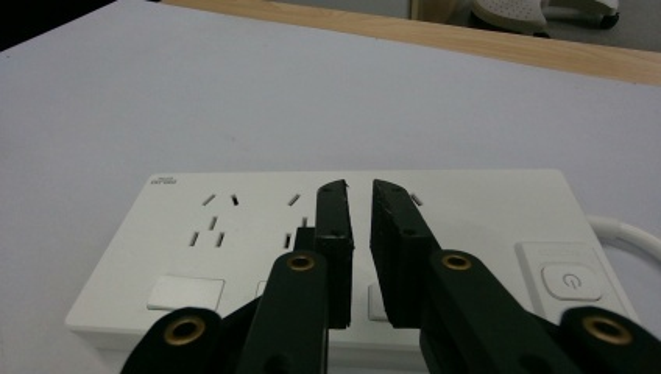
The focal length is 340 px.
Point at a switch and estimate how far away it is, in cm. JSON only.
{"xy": [569, 279], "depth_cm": 12.1}
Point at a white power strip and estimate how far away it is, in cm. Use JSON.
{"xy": [208, 229], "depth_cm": 15.7}
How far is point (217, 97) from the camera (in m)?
0.282
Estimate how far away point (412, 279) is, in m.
0.072
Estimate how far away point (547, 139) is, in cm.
20.9
